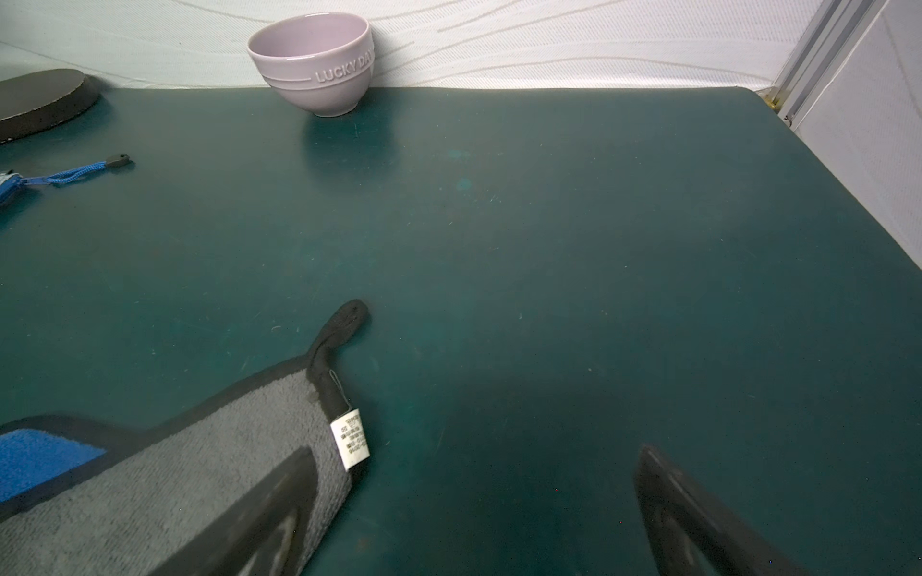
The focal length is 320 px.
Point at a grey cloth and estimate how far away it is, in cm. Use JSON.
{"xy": [120, 522], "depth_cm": 14.7}
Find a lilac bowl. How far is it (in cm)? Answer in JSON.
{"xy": [299, 41], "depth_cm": 34.5}
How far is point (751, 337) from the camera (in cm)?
19.1
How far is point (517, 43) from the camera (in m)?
0.36
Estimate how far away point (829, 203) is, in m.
0.26
